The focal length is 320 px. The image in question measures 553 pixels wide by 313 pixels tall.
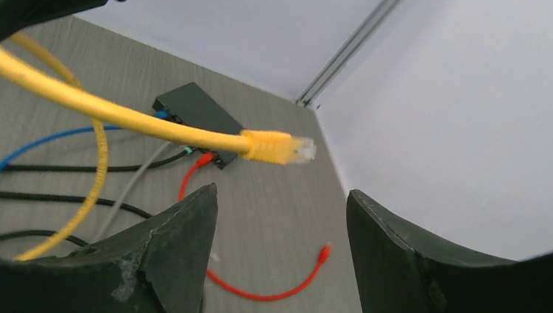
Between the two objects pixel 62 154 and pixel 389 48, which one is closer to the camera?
pixel 62 154

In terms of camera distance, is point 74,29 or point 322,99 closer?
point 74,29

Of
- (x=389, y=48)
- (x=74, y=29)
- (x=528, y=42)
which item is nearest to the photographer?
(x=528, y=42)

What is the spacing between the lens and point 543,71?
0.463 meters

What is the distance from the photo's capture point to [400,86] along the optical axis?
2.199 ft

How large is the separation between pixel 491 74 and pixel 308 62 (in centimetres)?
42.9

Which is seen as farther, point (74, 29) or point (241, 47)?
point (241, 47)

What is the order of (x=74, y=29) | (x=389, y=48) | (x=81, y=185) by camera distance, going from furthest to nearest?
(x=389, y=48), (x=74, y=29), (x=81, y=185)

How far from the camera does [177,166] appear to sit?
1.621 feet

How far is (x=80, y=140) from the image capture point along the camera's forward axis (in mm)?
430

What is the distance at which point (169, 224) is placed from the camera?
0.097 meters

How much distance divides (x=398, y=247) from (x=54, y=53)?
1.925 feet

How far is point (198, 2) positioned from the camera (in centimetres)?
66.3

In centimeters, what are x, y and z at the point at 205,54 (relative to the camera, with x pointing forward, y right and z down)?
(75.7, -16.7, -24.2)

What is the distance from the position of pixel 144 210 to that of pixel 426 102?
53.4 centimetres

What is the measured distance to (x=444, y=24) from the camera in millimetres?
618

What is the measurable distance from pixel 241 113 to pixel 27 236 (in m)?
0.422

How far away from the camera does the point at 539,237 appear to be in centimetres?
42.5

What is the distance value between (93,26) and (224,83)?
263mm

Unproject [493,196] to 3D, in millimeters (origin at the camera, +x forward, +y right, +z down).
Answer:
(482, 338, 62)

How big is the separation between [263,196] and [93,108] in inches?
19.00

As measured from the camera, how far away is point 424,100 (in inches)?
24.27

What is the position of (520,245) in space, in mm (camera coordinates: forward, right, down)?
(440, 349, 127)
